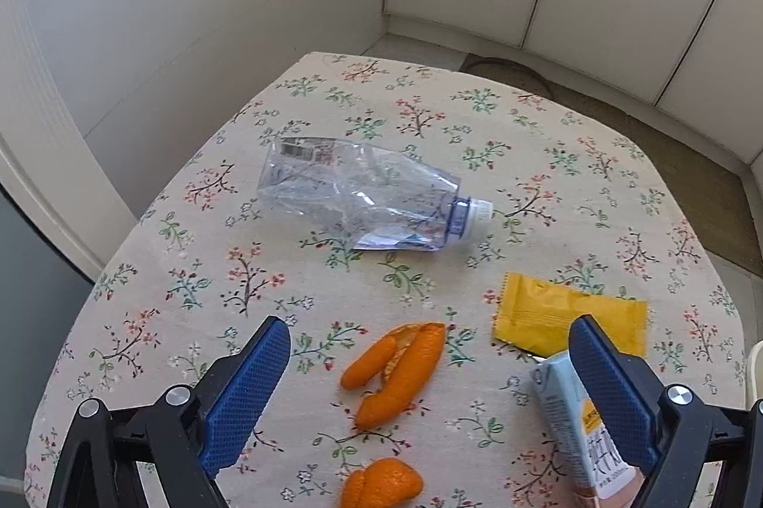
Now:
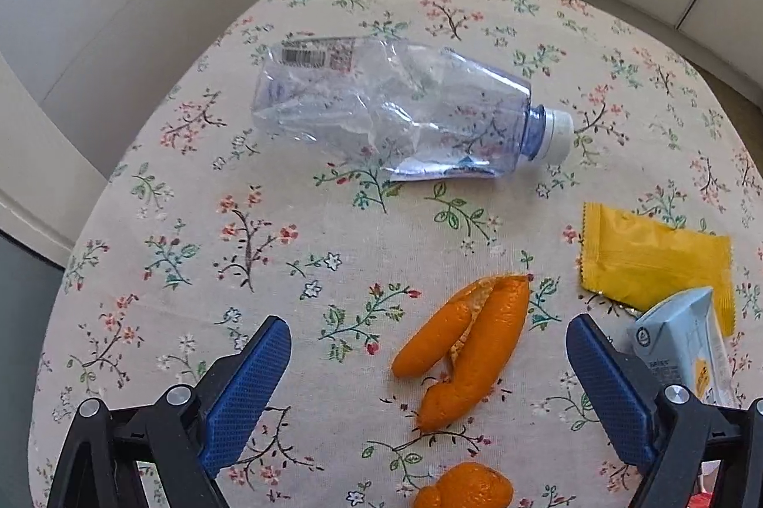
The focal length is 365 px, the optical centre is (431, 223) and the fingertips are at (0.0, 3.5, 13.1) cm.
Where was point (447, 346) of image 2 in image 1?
[379, 369]
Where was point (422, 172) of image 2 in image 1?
[377, 244]
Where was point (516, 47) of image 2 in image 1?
[468, 144]
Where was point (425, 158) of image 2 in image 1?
[381, 234]
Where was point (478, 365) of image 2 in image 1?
[402, 384]
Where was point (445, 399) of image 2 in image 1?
[374, 405]
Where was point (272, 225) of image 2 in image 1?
[266, 272]
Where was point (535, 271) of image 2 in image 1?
[457, 322]
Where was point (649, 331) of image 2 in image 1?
[541, 373]
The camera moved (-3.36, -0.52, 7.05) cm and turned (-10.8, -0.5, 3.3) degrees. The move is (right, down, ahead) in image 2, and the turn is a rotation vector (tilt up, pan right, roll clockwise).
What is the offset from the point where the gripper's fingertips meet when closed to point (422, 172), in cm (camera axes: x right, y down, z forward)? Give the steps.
Match in image 1: (377, 244)
Lens distortion: small
With the camera's turn undone = (377, 244) rotated by (10.8, 0.5, -3.3) degrees = (379, 178)
Disparity in x = 379 - 422 = -43 px
Pixels from centre = 379 - 431 = -52 px
Depth = (focal length * move right - pixels from centre * move ahead) / disparity = (365 * (-3.36) - (-52) * 7.05) / (-43) = (-1226.4 - (-366.6)) / (-43) = -859.8 / (-43) = 20.0 cm
Right of the camera = (x - centre x) * depth / focal length = (422 - 431) * 20.0 / 365 = -0.5 cm
Down from the camera = (y - centre y) * depth / focal length = (172 - 223) * 20.0 / 365 = -2.8 cm
Offset = (right, down, depth) - fingertips = (-0.5, -2.8, 20.0) - (0.0, 3.5, 13.1) = (-0.5, -6.3, 6.9) cm
Is that point where the fingertips would close? no
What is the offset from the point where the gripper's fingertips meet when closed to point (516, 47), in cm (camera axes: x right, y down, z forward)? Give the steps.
Match in image 1: (468, 144)
Lens distortion: too large to triangulate
Estimated depth ~ 25.4 cm
Right of the camera ~ 6.6 cm
Down from the camera ~ -13.6 cm
Offset = (right, down, depth) - fingertips = (6.6, -13.6, 25.4) - (0.0, 3.5, 13.1) = (6.6, -17.1, 12.3) cm
Is that point where the fingertips would close? no
